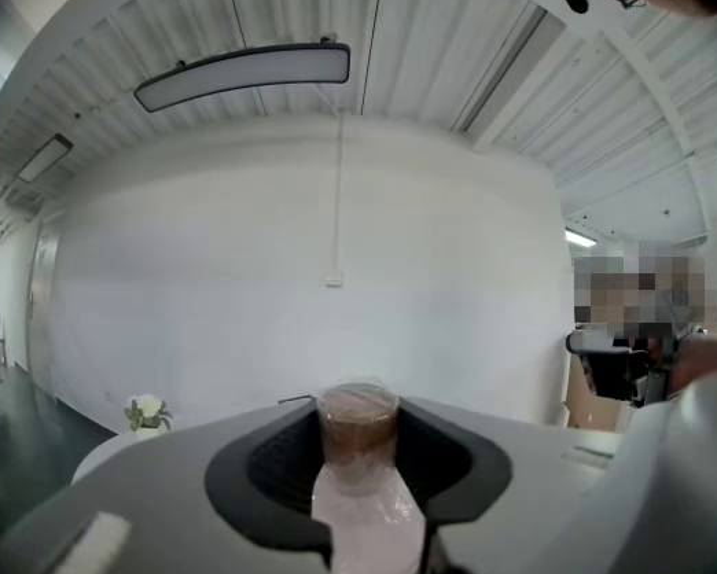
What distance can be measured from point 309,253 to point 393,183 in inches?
27.14

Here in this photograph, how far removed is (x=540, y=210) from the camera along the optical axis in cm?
135.5

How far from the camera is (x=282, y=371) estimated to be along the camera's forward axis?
102.2 cm

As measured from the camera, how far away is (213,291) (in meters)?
1.047

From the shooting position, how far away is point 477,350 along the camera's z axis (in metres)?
1.134

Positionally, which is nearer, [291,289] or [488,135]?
[291,289]

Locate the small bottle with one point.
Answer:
(360, 501)

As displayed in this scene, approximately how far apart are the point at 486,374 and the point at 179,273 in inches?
79.29

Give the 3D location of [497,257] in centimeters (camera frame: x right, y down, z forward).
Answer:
(93.5, -20.9, 123.8)

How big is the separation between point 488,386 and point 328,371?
101.1 centimetres

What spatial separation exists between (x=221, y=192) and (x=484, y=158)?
1.914m

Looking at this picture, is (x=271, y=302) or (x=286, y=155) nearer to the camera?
(x=271, y=302)

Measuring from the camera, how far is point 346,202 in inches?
46.89

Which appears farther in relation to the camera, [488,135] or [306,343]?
[488,135]

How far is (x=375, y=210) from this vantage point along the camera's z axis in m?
1.200

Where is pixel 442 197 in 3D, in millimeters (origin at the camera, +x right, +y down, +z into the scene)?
(552, -598, 1260)

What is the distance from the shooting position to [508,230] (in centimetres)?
128.2

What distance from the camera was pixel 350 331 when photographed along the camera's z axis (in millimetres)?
1087
